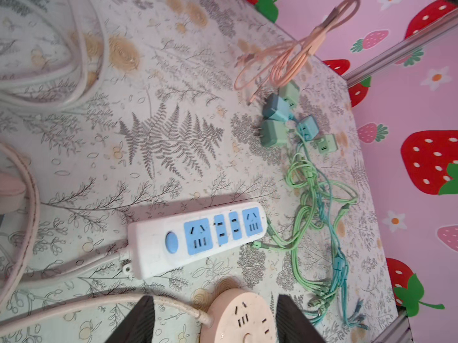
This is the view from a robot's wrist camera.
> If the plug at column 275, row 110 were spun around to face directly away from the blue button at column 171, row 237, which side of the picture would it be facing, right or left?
right
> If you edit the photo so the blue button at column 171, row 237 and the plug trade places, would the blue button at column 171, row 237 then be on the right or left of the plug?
right
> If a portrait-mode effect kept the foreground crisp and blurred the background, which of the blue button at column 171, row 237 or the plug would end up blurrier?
the plug
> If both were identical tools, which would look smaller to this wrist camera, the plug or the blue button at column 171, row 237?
the plug
